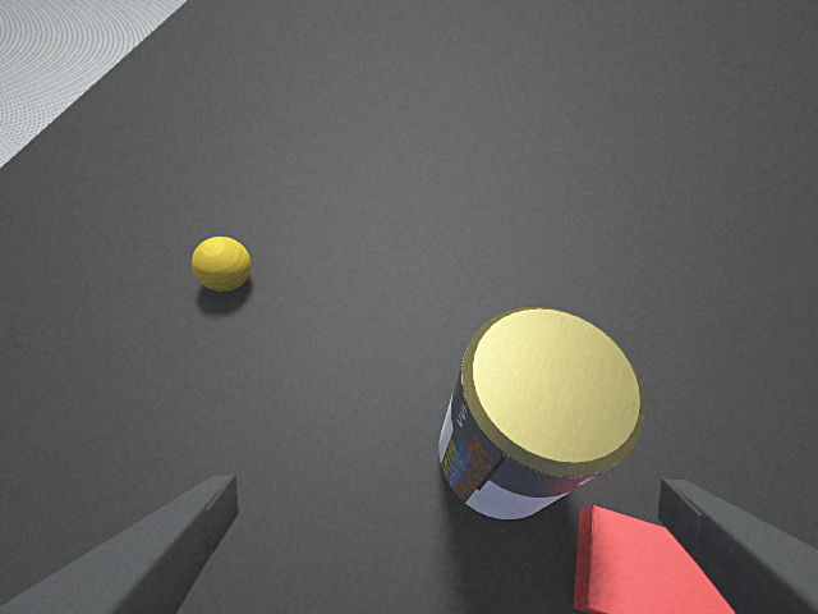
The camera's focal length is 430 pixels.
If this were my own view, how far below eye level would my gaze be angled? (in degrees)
56

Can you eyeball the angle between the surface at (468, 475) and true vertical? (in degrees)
0

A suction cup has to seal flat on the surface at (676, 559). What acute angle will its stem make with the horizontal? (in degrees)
90

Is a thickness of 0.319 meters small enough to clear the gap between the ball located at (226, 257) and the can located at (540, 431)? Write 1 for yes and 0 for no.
0

